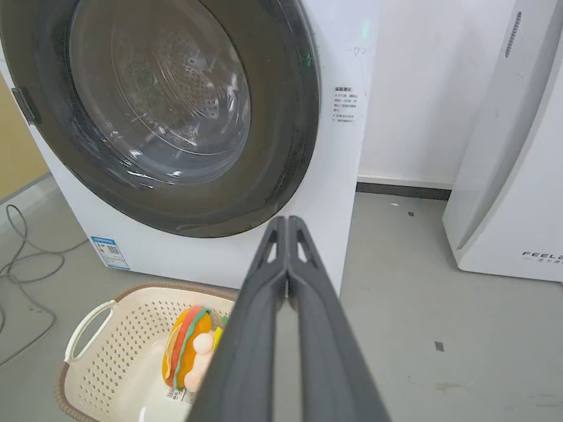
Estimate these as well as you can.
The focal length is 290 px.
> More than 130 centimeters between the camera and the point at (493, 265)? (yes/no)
No
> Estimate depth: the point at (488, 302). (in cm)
66.9
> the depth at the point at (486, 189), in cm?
61.9
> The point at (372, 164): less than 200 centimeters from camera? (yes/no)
Yes
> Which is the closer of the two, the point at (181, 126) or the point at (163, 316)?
point at (181, 126)
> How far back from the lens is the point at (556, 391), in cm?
50.8
